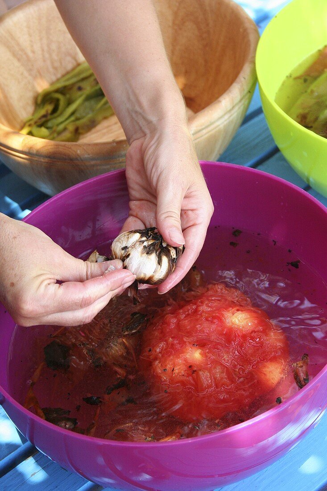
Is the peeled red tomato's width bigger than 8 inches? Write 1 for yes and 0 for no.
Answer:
0
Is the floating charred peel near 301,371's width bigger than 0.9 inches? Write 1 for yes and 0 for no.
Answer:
0
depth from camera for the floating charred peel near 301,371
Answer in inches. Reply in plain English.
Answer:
Maybe 20.0 inches.
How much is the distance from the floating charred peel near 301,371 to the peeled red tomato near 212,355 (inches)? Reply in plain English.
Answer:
Looks like 2.4 inches.
